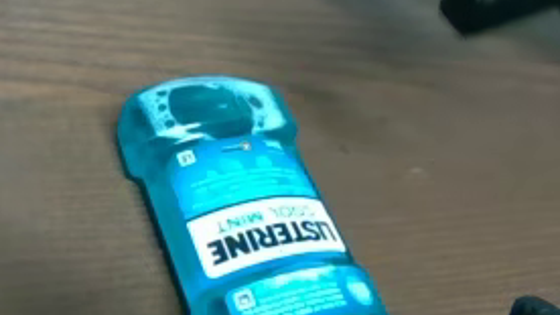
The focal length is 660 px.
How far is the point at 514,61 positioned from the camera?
45.2cm

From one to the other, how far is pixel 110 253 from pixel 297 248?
0.244ft

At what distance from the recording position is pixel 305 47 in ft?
1.284

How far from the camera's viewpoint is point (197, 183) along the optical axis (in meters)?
0.252

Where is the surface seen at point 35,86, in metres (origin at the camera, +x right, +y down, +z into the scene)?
(-0.118, -0.034, 0.302)

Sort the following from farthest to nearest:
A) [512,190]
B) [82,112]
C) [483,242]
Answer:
1. [512,190]
2. [483,242]
3. [82,112]

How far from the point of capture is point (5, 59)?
0.307 m

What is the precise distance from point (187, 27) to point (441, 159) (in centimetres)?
15.5

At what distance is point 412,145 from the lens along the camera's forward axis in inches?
14.27

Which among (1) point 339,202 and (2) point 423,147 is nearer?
(1) point 339,202

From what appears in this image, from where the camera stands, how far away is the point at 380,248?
12.04 inches

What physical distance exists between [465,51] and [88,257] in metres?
0.290

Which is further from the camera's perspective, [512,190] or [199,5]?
[199,5]

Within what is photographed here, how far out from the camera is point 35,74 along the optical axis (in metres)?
0.307

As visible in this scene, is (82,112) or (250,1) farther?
(250,1)

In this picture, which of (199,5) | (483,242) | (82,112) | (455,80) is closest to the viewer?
(82,112)

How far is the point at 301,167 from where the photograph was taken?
0.277 metres

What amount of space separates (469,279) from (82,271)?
0.558 feet

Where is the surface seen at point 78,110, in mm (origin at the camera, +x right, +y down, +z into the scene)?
(-95, -22, 301)

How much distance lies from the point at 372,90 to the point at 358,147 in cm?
5.1

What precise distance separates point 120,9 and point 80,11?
0.024m

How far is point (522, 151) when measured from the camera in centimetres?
38.8

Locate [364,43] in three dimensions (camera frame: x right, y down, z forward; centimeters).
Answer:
(5.0, -7.1, 41.4)
